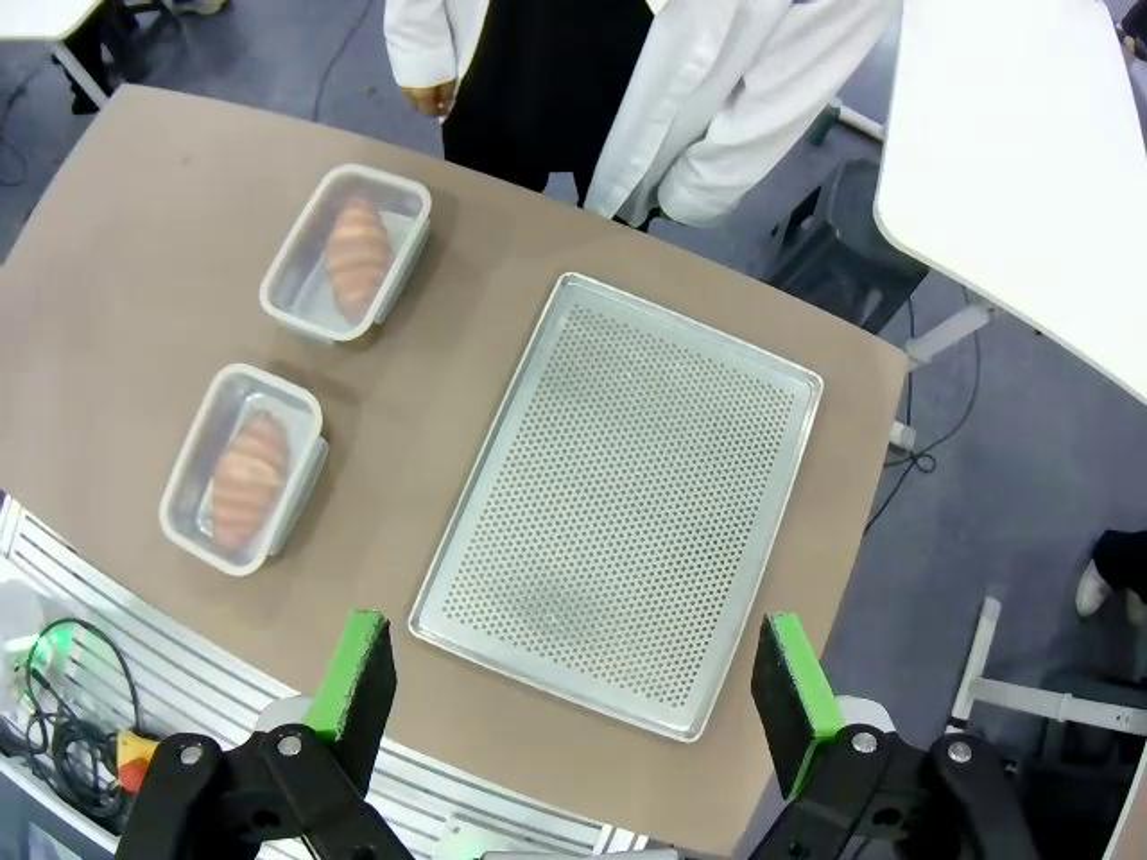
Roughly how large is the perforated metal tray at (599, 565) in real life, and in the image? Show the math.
Real size ≈ 40.8 cm
Edges: (549, 690), (700, 324)
Apparent size = √((700 - 549)² + (690 - 324)²) = 396 px
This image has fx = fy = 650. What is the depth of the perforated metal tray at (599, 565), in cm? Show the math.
Distance from the camera = focal length · real size / apparent size = 650 · 40.8 / 396 = 67.0 cm
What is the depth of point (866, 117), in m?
1.801
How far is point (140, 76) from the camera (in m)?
1.742
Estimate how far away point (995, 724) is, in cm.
144.5
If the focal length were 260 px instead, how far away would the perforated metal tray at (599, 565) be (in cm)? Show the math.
Distance from the camera = focal length · real size / apparent size = 260 · 40.8 / 396 = 26.8 cm
